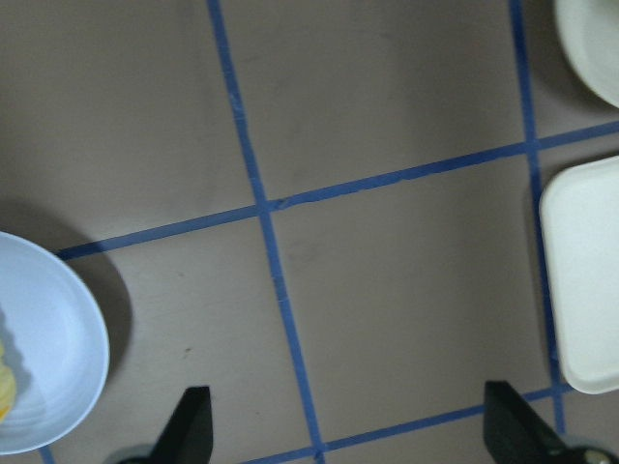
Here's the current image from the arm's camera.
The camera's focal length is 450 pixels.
Q: Measured only along the gripper's pointing direction, how far away from the fingertips is the yellow lemon-like fruit located at 7,379? I need it in inches. Digits only.
A: 8.5
Q: How far do I need to slide sideways to line up with the yellow lemon-like fruit located at 7,379? I need it in inches. Digits only. Positive means right.
A: -10.8
